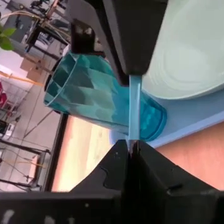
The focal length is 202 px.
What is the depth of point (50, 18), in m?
4.804
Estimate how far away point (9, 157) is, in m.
3.766
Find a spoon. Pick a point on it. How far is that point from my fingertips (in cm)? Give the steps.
Where the fingertips would meet: pixel (130, 149), depth ≈ 11.0 cm
Spoon: pixel (134, 106), depth ≈ 9.7 cm
Ahead = object depth - fingertip depth = 9.7 - 11.0 = -1.3 cm
Right of the fingertips ≈ 0.0 cm
Down from the fingertips ≈ -2.3 cm
Total distance = √(ahead² + right² + down²) = √((-1.3)² + 0.0² + (-2.3)²) = 2.6 cm
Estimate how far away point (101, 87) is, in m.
0.233
